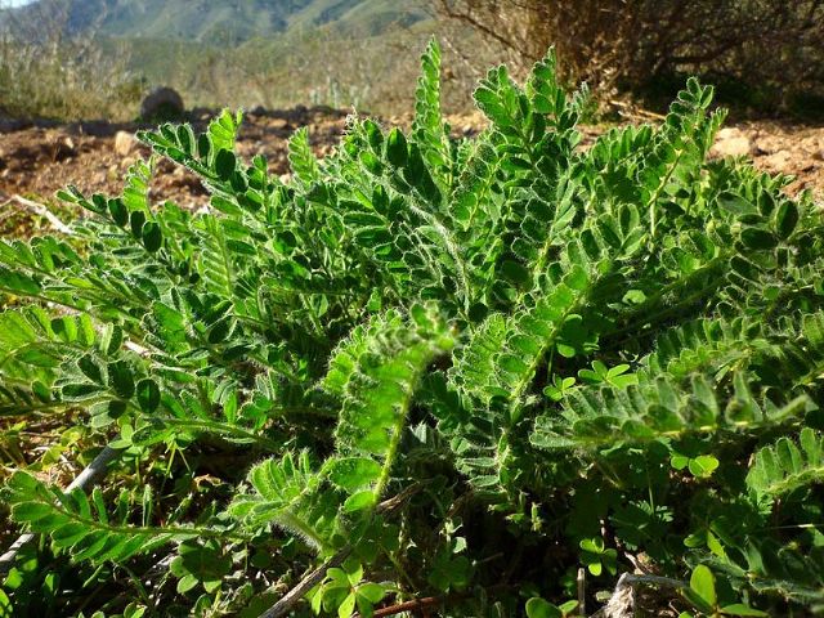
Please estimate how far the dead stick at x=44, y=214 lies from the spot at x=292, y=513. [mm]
529 millimetres
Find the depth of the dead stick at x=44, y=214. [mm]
1003 millimetres
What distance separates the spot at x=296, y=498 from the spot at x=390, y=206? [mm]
222 millimetres
